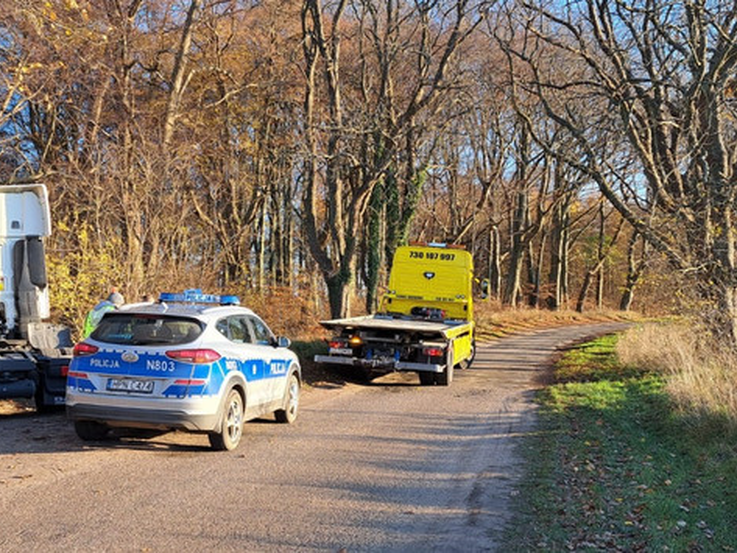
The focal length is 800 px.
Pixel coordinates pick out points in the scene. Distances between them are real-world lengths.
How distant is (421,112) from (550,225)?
28106mm

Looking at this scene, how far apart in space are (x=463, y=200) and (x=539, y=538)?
40.2 m

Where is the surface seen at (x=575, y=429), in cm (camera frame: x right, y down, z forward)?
(284, 211, 1140)

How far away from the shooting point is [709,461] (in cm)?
873

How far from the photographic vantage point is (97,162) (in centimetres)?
1794

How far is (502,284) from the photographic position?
54.9m

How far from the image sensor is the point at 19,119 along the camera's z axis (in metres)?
25.7

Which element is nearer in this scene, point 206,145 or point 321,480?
point 321,480

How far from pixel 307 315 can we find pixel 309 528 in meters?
21.3

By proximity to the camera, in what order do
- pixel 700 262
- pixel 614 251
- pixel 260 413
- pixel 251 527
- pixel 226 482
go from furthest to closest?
pixel 614 251, pixel 700 262, pixel 260 413, pixel 226 482, pixel 251 527

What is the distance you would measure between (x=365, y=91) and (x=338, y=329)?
8.96 metres

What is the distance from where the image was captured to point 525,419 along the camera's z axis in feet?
40.4

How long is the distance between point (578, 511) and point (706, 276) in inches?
428

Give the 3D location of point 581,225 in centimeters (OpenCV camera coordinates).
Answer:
(1467, -356, 5718)

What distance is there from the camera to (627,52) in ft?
56.5

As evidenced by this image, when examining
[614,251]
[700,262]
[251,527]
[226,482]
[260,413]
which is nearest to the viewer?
[251,527]

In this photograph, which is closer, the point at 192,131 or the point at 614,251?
the point at 192,131

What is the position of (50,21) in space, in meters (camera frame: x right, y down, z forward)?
(-4.63, -3.73, 11.30)

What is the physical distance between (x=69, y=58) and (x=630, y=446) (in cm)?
1755

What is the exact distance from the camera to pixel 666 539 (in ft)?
20.5

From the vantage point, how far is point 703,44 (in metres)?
16.0

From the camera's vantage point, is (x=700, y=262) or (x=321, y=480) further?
(x=700, y=262)

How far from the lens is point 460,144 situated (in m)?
39.4
